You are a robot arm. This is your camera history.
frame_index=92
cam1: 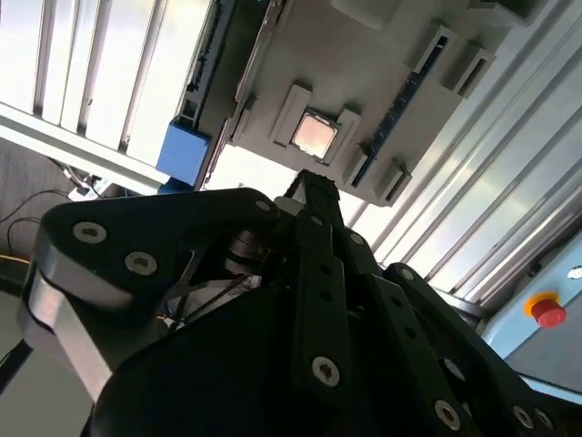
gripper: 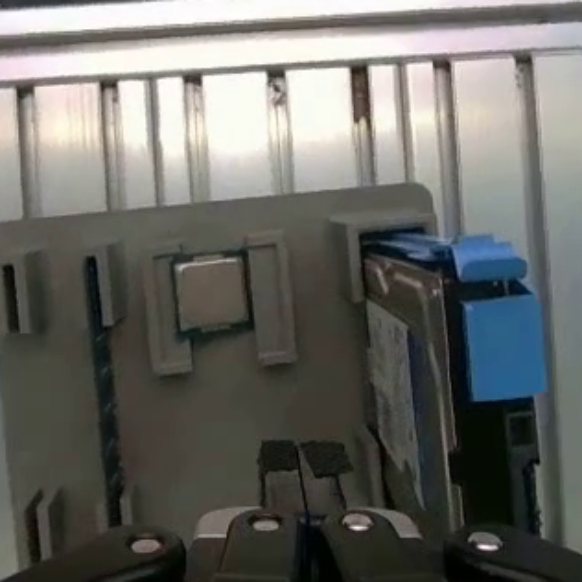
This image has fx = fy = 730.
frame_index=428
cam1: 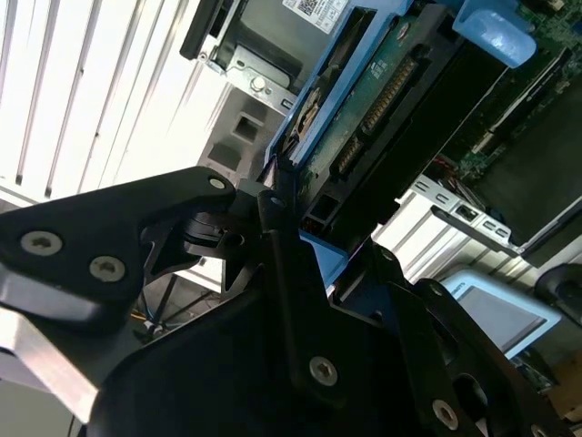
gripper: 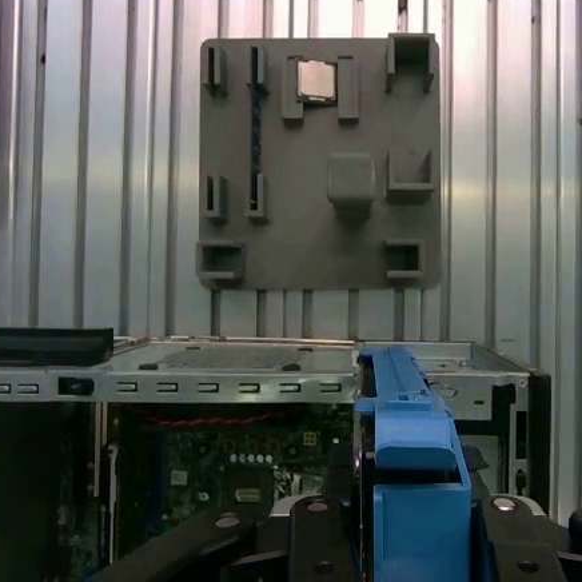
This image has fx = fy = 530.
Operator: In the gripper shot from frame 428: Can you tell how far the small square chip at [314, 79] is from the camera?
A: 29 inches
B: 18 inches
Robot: B
